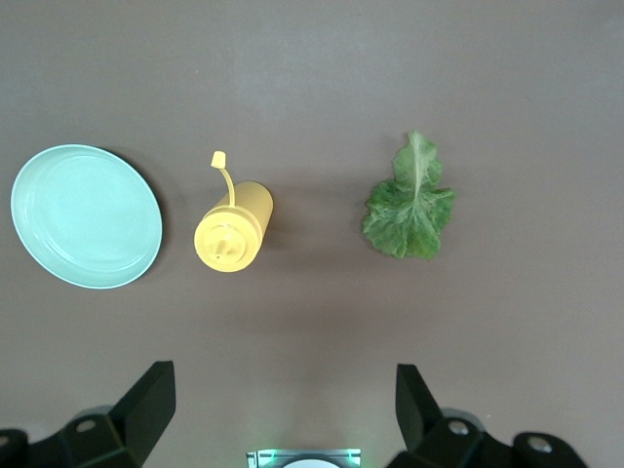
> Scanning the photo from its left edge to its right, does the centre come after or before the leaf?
before
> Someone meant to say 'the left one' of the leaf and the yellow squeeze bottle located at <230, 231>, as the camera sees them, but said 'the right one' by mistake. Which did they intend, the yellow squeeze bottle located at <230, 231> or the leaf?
the yellow squeeze bottle
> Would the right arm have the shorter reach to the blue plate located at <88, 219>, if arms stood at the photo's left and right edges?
no
